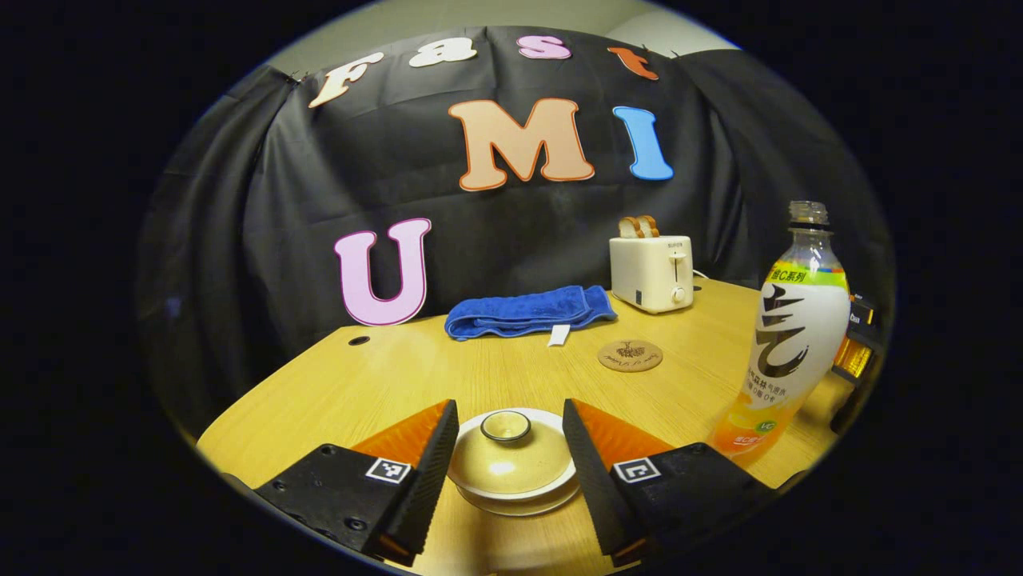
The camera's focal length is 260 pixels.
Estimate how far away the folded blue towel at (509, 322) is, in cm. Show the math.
Physical size ≈ 32.3 cm
Edges: (446, 331), (612, 309)
Size in the image = √((612 − 446)² + (331 − 309)²) = 167 px
Distance from the camera = focal length × physical size ÷ size in the image = 260 × 32.3 ÷ 167 = 50.3 cm
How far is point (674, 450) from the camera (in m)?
0.066
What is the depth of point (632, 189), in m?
0.547
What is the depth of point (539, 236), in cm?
58.2
